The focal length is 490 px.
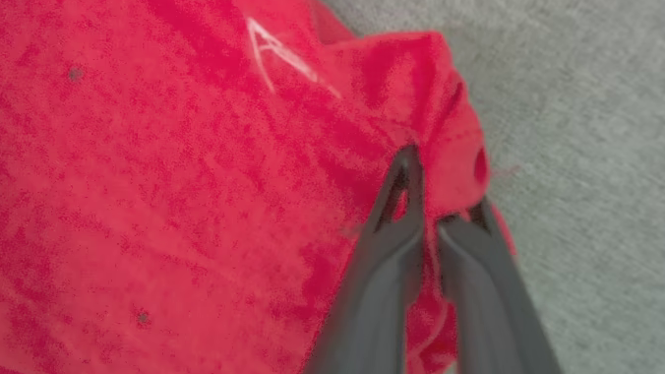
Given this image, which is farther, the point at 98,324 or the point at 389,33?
the point at 98,324

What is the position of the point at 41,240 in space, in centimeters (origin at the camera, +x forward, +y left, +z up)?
(13.5, 7.1, -1.3)

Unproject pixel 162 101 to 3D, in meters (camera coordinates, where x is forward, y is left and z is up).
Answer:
(0.122, 0.040, 0.021)

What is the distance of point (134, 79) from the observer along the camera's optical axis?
12.2cm

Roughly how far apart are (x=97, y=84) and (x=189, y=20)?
0.027 metres

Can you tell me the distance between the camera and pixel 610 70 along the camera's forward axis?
106mm

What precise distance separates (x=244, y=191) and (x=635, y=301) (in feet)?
0.349

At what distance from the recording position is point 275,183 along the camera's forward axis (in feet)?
0.404

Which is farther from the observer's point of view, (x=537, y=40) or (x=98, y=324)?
(x=98, y=324)

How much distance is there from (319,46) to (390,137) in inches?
1.01

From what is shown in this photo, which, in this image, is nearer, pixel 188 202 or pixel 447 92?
pixel 447 92

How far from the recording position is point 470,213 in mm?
84

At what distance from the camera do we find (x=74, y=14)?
12.0 cm

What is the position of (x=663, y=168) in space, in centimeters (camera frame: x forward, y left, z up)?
(11.0, -8.4, 0.4)

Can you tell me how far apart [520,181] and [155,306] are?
0.097m

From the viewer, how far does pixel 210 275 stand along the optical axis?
13.1cm

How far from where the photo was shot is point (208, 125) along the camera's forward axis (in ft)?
0.401

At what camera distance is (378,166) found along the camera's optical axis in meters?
0.115

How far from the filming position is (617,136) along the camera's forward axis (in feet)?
0.360

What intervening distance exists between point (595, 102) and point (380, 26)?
5.6 centimetres
